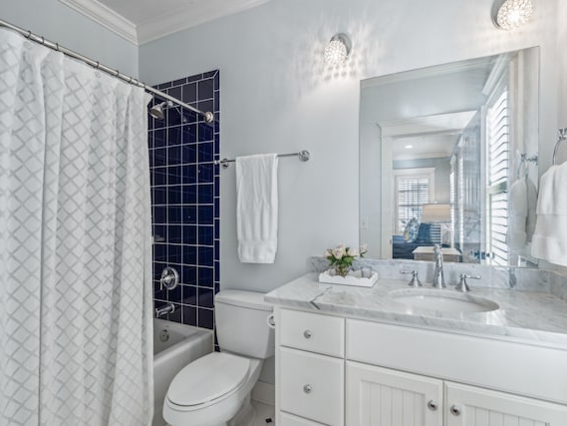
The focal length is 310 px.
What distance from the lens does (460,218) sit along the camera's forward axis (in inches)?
58.1

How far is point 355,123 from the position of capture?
1.69 m

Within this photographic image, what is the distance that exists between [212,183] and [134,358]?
3.72ft

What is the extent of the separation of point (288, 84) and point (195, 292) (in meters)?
1.50

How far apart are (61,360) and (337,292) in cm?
109

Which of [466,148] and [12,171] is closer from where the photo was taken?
[12,171]

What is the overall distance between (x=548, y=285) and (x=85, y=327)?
74.8 inches

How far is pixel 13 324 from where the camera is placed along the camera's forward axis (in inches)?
40.3

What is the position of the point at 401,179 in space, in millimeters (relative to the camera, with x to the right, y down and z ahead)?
(610, -175, 1587)

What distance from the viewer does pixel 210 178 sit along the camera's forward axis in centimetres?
213

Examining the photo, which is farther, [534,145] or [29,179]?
[534,145]

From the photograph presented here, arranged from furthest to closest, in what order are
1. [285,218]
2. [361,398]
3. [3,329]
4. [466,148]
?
[285,218] → [466,148] → [361,398] → [3,329]

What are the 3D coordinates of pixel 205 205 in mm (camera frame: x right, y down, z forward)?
(-530, -55, 2141)

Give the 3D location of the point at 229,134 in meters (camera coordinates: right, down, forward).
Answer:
(-0.36, -0.52, 2.08)

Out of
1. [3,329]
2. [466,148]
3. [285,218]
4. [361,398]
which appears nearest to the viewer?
[3,329]

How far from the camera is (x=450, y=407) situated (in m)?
1.01

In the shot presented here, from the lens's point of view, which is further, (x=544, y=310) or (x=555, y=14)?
(x=555, y=14)

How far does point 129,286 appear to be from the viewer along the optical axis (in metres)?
1.36

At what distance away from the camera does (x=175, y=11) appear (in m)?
2.15

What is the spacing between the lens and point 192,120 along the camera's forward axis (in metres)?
2.19

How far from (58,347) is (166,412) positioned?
1.73 feet

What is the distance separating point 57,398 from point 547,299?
6.22 feet

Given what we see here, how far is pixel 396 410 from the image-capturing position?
1108 mm
